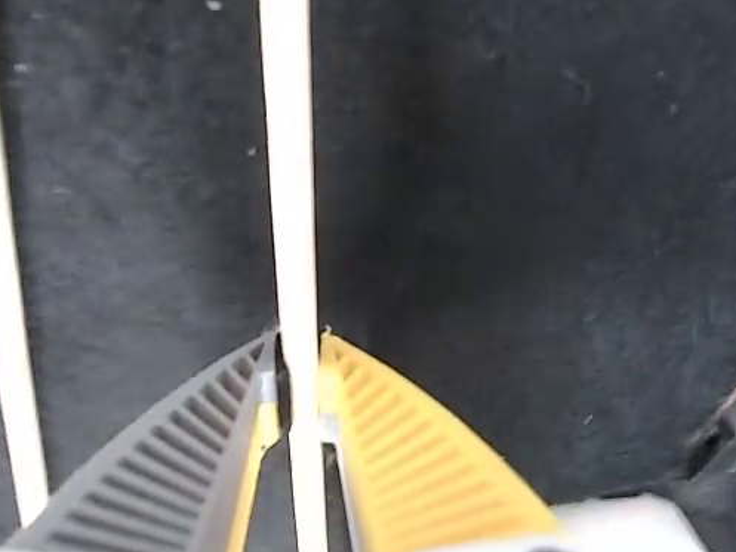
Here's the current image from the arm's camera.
**Question:** Estimate, in the real 3D scene, the distance from the point at column 48, row 67 to the held chopstick seen at column 289, row 126.
A. 0.172 metres
B. 0.088 metres
C. 0.023 metres
D. 0.045 metres
**Answer:** D.

**Question:** Estimate, in the real 3D scene, the distance from the point at column 415, row 315 to the point at column 508, row 12.
A. 0.135 metres
B. 0.091 metres
C. 0.200 metres
D. 0.062 metres
**Answer:** D.

**Question:** Estimate, in the real 3D scene, the distance from the point at column 326, row 215 to the point at column 698, row 227.
A. 0.028 metres
B. 0.072 metres
C. 0.045 metres
**Answer:** B.

**Question:** Estimate, in the real 3D scene, the distance from the point at column 28, row 144 to the point at column 42, row 384.
A. 0.057 metres
B. 0.172 metres
C. 0.119 metres
D. 0.082 metres
**Answer:** A.

**Question:** What depth would a depth sensor at the camera report for the point at column 508, row 12?
A. 0.195 metres
B. 0.112 metres
**Answer:** B.

